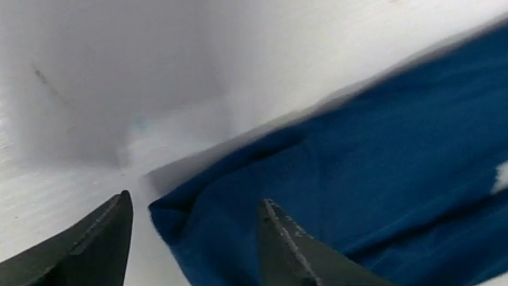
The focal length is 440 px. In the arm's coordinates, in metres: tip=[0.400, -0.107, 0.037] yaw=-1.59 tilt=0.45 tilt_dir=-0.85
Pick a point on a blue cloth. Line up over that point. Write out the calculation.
Blue cloth: at (433, 179)
Where the gripper would land: (172, 164)
Error right in the image ≈ 0.137 m
Error up in the image ≈ -0.036 m
Image right, in the arm's axes = (cos(yaw), sin(yaw)) = (cos(-1.59), sin(-1.59)) = (-0.019, -1.000)
Image up, in the arm's axes = (-sin(yaw), cos(yaw)) = (1.000, -0.019)
Move = error right * image right + error up * image up = 0.137 * (-0.019, -1.000) + (-0.036) * (1.000, -0.019) = (-0.039, -0.136) m
Target = tip + move = (0.400, -0.107) + (-0.039, -0.136) = (0.361, -0.243) m
Length of the move = sqrt((-0.039)^2 + (-0.136)^2) = 0.141 m
Already lined up (within 0.02 m)? 0.141 >= 0.02, so no
